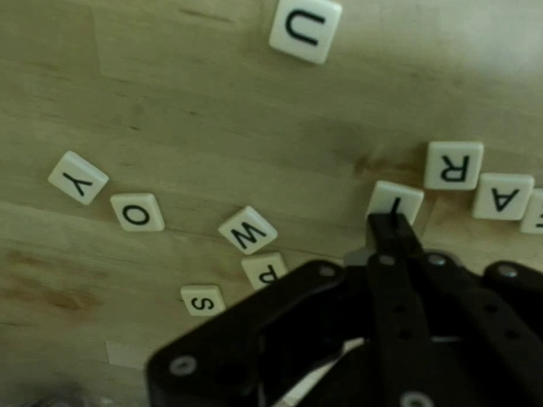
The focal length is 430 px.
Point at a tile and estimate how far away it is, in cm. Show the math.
Position in the image: (307, 14)
Edge pixels: (275, 15), (333, 35)
Span in the image = √((333 - 275)² + (35 - 15)²) = 61 px
Actual span ≈ 1.9 cm
Depth = focal length × actual span / span in the image = 430 × 1.9 / 61 = 13.4 cm
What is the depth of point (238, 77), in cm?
14.7
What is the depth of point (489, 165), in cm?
15.7
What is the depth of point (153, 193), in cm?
18.1
